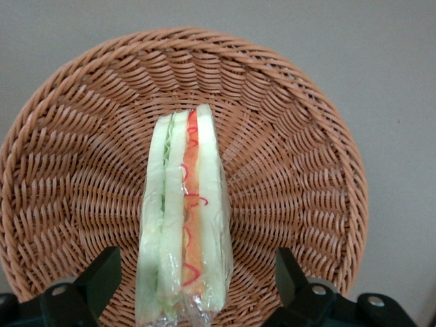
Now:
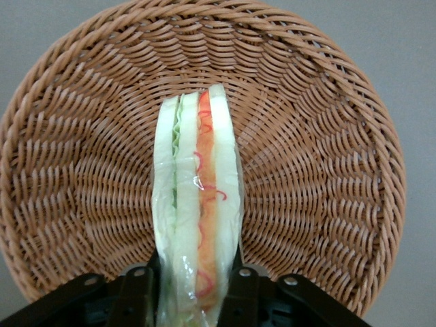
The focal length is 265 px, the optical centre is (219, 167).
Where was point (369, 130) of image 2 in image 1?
[336, 150]
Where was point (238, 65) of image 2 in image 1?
[224, 89]
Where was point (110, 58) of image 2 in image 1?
[109, 81]
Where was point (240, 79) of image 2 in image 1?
[226, 101]
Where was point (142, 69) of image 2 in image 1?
[137, 91]
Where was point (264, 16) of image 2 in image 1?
[246, 51]
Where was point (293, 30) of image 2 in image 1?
[271, 64]
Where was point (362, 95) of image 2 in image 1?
[330, 120]
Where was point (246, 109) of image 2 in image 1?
[230, 128]
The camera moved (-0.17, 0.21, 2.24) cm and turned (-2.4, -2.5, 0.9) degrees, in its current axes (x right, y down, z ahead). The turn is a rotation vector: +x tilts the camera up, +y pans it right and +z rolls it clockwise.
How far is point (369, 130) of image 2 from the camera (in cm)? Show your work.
Match in image 1: (336, 150)
Lens distortion: small
Corrected for the turn = (336, 150) rotated by (2.4, 2.5, -0.9) degrees = (350, 136)
Disparity in x = 350 − 369 = -19 px
Pixels from centre = 350 − 219 = 131 px
Depth = (focal length × move right − pixels from centre × move ahead) / disparity = (265 × (-0.17) − 131 × 2.24) / (-19) = (-45.05 − 293.44) / (-19) = -338.49 / (-19) = 17.8 cm
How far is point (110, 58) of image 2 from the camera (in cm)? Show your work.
Match in image 1: (109, 81)
Lens distortion: small
Corrected for the turn = (109, 81) rotated by (2.4, 2.5, -0.9) degrees = (119, 72)
Disparity in y = 72 − 58 = 14 px
Pixels from centre = 72 − 167 = -95 px
Depth = (focal length × move down − pixels from centre × move ahead) / disparity = (265 × 0.21 − (-95) × 2.24) / 14 = (55.65 − (-212.8)) / 14 = 268.45 / 14 = 19.2 cm
